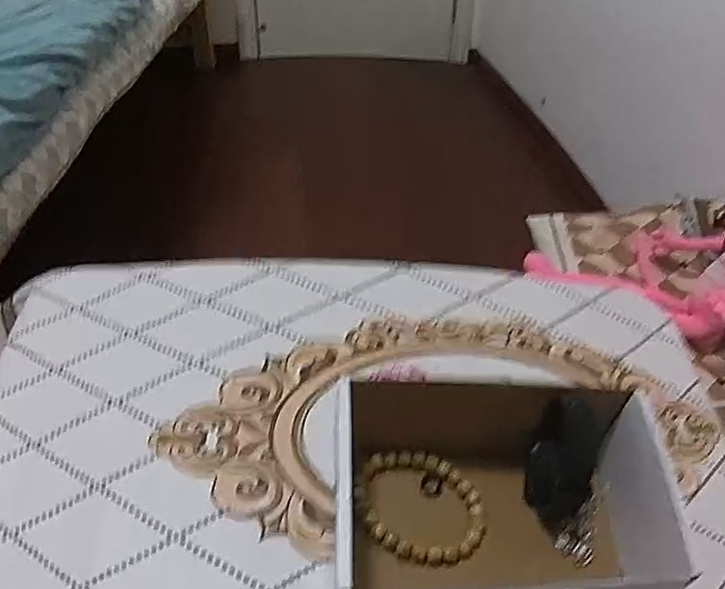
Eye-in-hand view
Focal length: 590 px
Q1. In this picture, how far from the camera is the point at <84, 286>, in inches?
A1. 18.3 in

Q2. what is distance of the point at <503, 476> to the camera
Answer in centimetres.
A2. 34.8 cm

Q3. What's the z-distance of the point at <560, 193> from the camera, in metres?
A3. 1.607 m

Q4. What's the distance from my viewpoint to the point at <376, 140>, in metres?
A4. 1.747 m

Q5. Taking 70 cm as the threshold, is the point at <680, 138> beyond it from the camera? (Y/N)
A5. Y

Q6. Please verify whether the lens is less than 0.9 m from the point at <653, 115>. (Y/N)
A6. N

